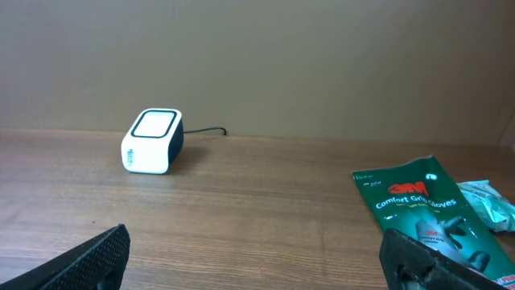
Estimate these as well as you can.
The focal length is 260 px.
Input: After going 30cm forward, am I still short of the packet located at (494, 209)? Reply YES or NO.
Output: NO.
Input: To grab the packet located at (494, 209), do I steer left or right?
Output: Right.
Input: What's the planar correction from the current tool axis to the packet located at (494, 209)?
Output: Right by 32.7cm; down by 15.8cm.
